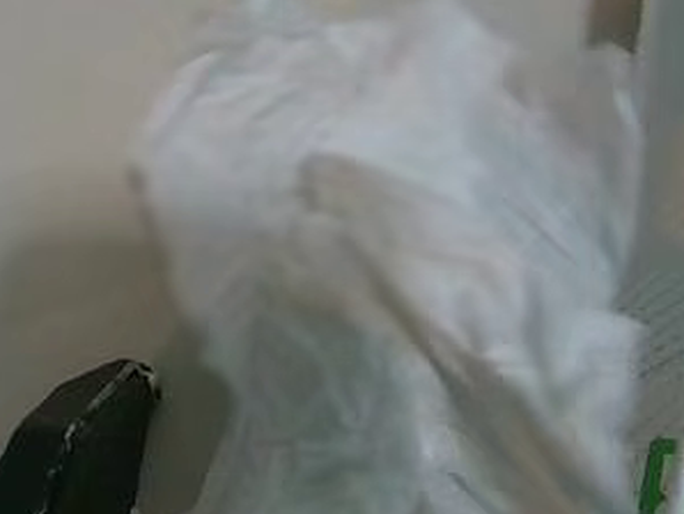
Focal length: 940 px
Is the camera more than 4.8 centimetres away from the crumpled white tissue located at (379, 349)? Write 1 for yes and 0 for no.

1

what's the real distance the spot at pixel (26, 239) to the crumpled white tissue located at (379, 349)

A straight line from the spot at pixel (26, 239) to the crumpled white tissue located at (379, 349) would be 5.3 centimetres long.

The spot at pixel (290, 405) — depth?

From the look of it, the spot at pixel (290, 405) is 9.6 centimetres from the camera.

